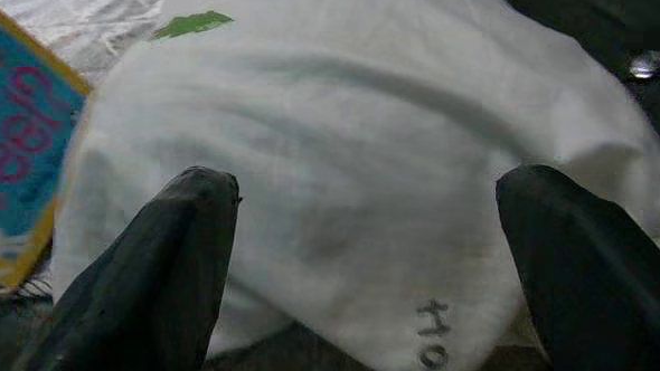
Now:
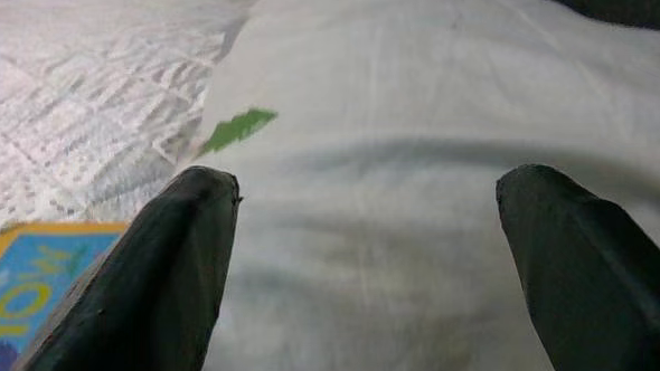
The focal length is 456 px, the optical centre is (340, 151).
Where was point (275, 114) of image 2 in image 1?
[231, 19]
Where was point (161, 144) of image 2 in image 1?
[110, 39]
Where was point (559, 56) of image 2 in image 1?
[477, 28]
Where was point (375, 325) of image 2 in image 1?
[278, 202]
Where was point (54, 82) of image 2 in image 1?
out of view
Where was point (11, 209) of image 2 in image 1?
out of view
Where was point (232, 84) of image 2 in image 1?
out of view
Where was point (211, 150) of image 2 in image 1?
[166, 36]
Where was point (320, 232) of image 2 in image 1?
[249, 121]
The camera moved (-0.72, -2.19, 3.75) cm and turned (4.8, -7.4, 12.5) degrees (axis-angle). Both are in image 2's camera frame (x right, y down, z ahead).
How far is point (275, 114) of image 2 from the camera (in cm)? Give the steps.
Same point in image 1: (231, 19)
Lens distortion: small
Corrected for the turn = (231, 19) rotated by (-4.8, 7.4, -12.5) degrees = (272, 81)
Disparity in y = 81 − 114 = -33 px
Pixels from centre = 81 − 151 = -70 px
Depth = (focal length × move down − pixels from centre × move ahead) / disparity = (456 × (-2.19) − (-70) × 3.75) / (-33) = (-998.64 − (-262.5)) / (-33) = -736.14 / (-33) = 22.3 cm
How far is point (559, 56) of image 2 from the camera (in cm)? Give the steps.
Same point in image 1: (477, 28)
Lens distortion: small
Corrected for the turn = (477, 28) rotated by (-4.8, 7.4, -12.5) degrees = (513, 30)
Disparity in x = 513 − 559 = -46 px
Pixels from centre = 513 − 340 = 173 px
Depth = (focal length × move right − pixels from centre × move ahead) / disparity = (456 × (-0.72) − 173 × 3.75) / (-46) = (-328.32 − 648.75) / (-46) = -977.07 / (-46) = 21.2 cm
